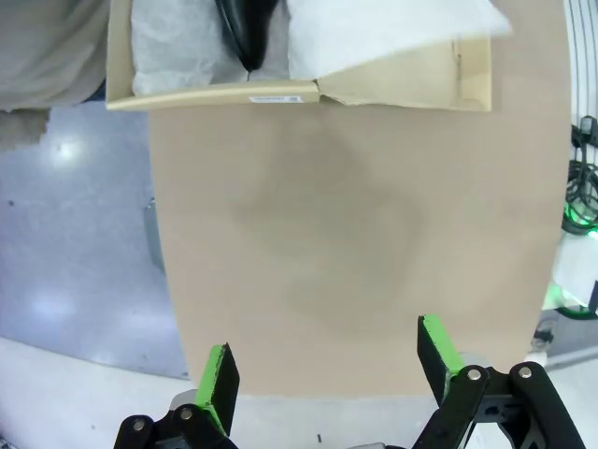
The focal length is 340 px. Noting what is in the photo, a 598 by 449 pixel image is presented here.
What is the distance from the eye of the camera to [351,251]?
0.445 meters

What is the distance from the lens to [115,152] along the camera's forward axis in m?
1.254

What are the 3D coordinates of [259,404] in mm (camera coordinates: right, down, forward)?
(-257, 888, 1703)

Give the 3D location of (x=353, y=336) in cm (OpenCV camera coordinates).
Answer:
(7.2, 14.1, 49.2)

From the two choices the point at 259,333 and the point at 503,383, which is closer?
the point at 503,383

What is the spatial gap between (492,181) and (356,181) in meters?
0.189

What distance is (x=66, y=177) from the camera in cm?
129.3

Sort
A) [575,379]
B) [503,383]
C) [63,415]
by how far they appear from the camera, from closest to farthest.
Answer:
[503,383] → [575,379] → [63,415]

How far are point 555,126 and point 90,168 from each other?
5.296ft

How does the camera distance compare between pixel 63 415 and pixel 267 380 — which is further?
pixel 63 415

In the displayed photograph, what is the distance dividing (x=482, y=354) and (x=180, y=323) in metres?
0.501

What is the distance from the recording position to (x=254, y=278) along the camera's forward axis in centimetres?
46.5

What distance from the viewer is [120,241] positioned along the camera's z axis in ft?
4.559

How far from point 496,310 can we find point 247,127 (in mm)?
454

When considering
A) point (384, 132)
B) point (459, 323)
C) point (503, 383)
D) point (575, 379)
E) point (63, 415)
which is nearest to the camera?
point (503, 383)

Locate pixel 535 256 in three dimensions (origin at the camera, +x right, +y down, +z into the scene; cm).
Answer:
(35.1, 2.1, 43.4)

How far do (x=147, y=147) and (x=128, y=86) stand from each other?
1063 mm

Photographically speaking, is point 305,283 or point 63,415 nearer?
point 305,283

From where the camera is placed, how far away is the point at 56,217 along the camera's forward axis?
136.3cm

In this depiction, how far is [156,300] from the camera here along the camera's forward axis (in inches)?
58.09

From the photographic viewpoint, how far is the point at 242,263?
18.04 inches

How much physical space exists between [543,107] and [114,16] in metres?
0.539

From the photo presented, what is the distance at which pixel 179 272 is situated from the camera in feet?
1.537
